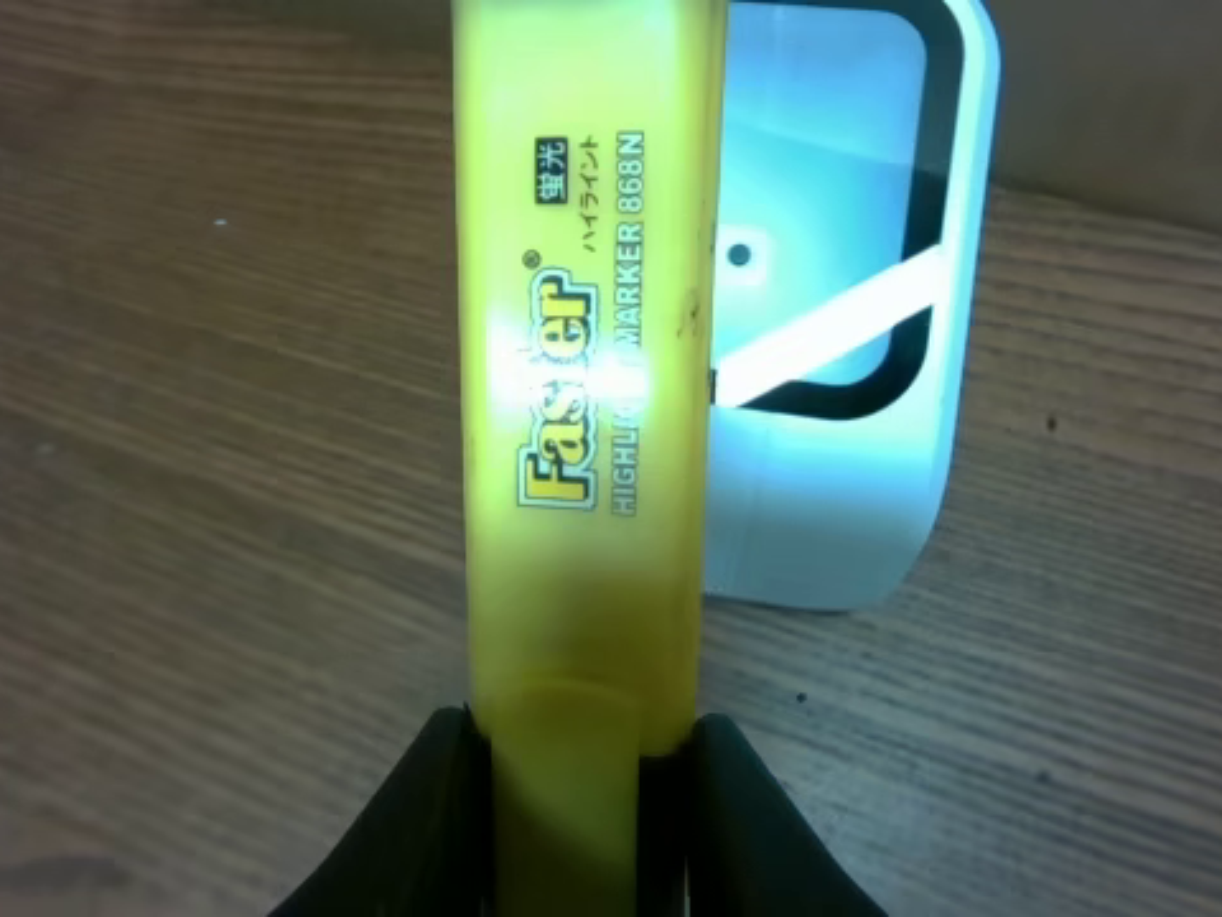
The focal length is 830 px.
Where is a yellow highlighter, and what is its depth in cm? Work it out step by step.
Location: (589, 75)
Edges: (467, 458), (703, 458)
Size in the image = 703 - 467 = 236 px
True size ≈ 2.2 cm
Distance = focal length * true size / size in the image = 830 * 2.2 / 236 = 7.7 cm
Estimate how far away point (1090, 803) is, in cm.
18.0
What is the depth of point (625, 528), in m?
0.078
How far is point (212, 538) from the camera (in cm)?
22.3
